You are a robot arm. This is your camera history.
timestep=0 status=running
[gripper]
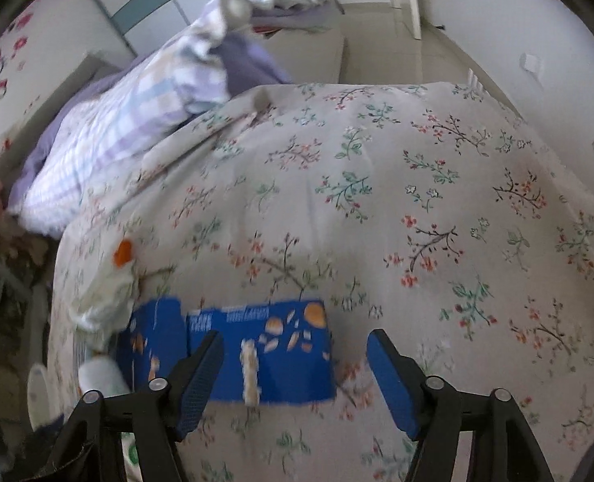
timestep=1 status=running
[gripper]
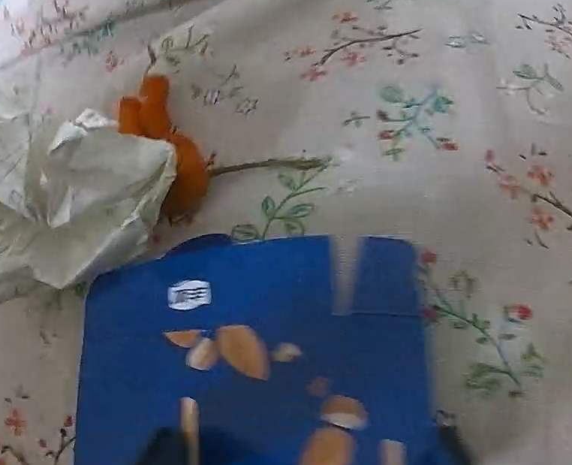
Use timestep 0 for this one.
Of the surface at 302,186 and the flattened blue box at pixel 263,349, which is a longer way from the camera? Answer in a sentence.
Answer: The surface at 302,186 is deeper.
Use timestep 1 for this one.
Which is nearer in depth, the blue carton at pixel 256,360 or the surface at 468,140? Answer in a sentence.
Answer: That would be the blue carton at pixel 256,360.
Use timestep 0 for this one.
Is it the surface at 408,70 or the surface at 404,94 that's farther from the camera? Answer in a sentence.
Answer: I think the surface at 408,70.
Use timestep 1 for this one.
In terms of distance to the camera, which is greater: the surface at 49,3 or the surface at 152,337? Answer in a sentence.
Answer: The surface at 49,3 lies farther out.
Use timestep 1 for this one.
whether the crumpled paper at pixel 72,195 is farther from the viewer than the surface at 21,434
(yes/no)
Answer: No
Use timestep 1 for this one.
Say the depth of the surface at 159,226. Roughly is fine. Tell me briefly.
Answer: 165 millimeters or so.
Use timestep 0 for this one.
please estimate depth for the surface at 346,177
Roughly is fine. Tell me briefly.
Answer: 203 millimeters from the camera.
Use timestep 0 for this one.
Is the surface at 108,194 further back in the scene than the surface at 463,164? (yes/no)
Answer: Yes
